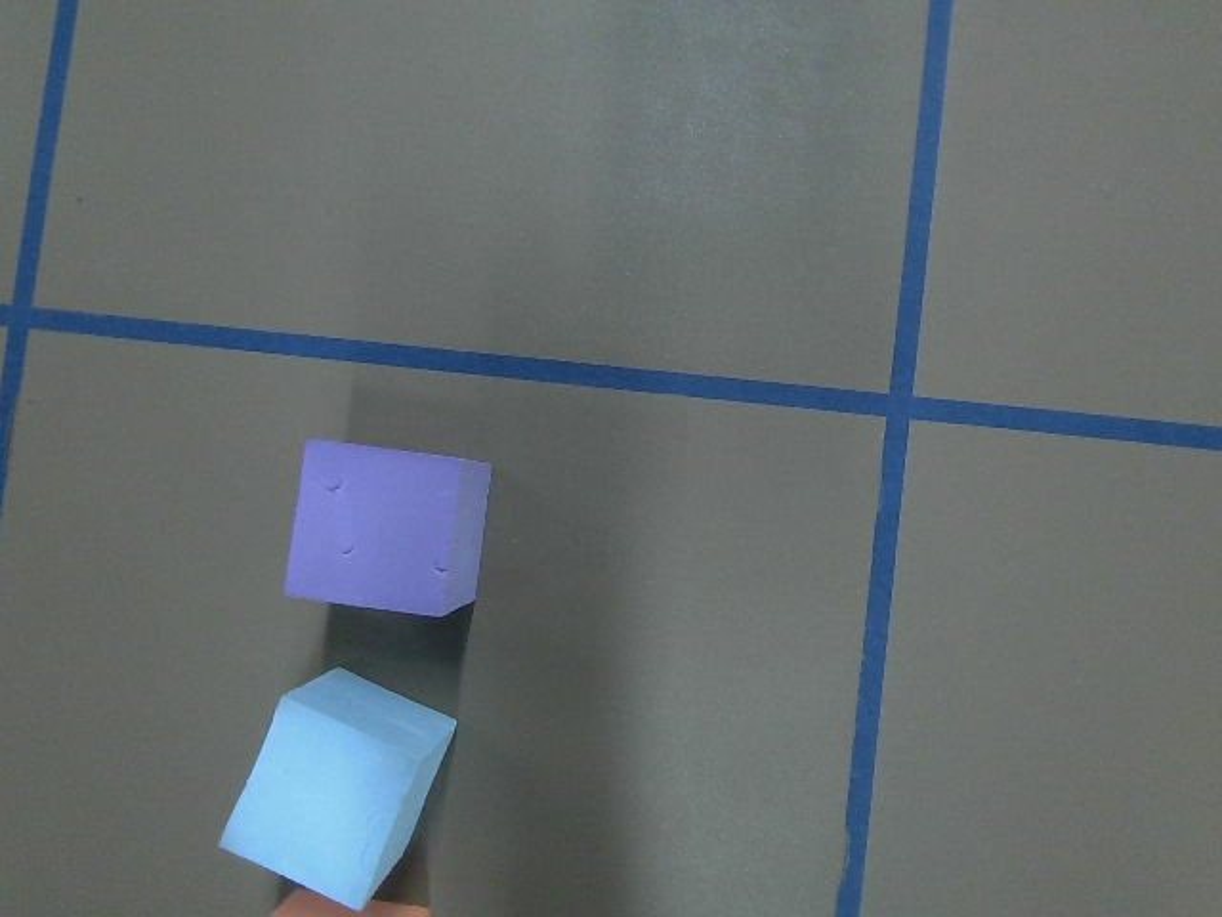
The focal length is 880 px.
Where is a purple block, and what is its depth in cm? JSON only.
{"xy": [388, 530], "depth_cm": 33.1}
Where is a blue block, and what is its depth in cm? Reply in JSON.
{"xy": [329, 807], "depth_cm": 32.5}
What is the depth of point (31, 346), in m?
0.406
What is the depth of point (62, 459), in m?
0.403
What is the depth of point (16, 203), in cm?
41.0
